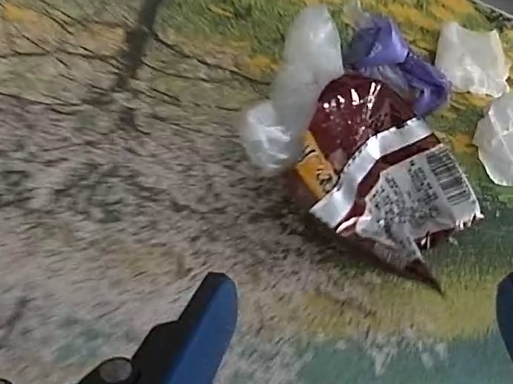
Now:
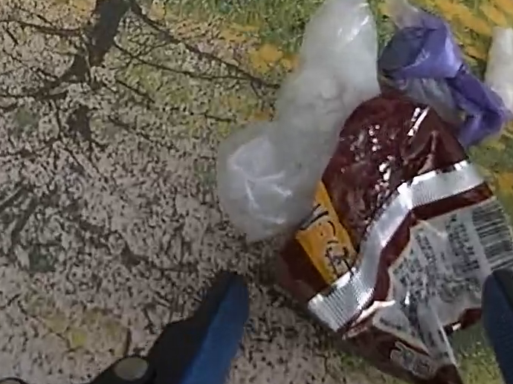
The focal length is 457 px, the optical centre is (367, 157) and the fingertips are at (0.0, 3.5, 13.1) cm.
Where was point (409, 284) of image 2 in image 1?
[383, 211]
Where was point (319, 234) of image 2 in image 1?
[310, 164]
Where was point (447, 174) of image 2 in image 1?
[402, 129]
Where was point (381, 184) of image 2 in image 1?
[353, 137]
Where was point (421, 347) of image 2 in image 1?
[395, 247]
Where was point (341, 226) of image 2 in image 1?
[325, 160]
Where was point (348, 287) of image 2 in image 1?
[334, 200]
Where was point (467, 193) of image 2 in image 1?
[420, 142]
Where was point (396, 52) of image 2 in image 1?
[356, 49]
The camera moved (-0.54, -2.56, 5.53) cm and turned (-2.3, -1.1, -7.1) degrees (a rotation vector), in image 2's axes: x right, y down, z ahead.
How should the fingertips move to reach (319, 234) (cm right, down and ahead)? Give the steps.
Match in image 1: (310, 164)
Lens distortion: small
With the camera's turn undone = (310, 164) rotated by (2.3, 1.1, 7.1) degrees = (320, 139)
Shift in y = 139 - 234 = -95 px
Pixels from centre = 139 - 157 = -18 px
Depth = (focal length * move down - pixels from centre * move ahead) / shift = (457 * (-2.56) - (-18) * 5.53) / (-95) = (-1169.92 - (-99.54)) / (-95) = -1070.38 / (-95) = 11.3 cm
Right of the camera = (x - centre x) * depth / focal length = (319 - 367) * 11.3 / 457 = -1.2 cm
Down from the camera = (y - centre y) * depth / focal length = (234 - 157) * 11.3 / 457 = 1.9 cm
Offset = (right, down, depth) - fingertips = (-1.2, 1.9, 11.3) - (0.0, 3.5, 13.1) = (-1.2, -1.6, -1.8) cm
Would the fingertips close on that exact spot? no
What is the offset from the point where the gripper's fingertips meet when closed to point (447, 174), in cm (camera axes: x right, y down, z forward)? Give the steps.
Match in image 1: (402, 129)
Lens distortion: small
With the camera's turn undone = (402, 129) rotated by (2.3, 1.1, 7.1) degrees = (415, 116)
Shift in y = 116 - 174 = -58 px
Pixels from centre = 116 - 157 = -41 px
Depth = (focal length * move down - pixels from centre * move ahead) / shift = (457 * (-2.56) - (-41) * 5.53) / (-58) = (-1169.92 - (-226.73)) / (-58) = -943.19 / (-58) = 16.3 cm
Right of the camera = (x - centre x) * depth / focal length = (447 - 367) * 16.3 / 457 = 2.9 cm
Down from the camera = (y - centre y) * depth / focal length = (174 - 157) * 16.3 / 457 = 0.6 cm
Offset = (right, down, depth) - fingertips = (2.9, 0.6, 16.3) - (0.0, 3.5, 13.1) = (2.9, -2.9, 3.2) cm
Would the fingertips close on that exact spot? no
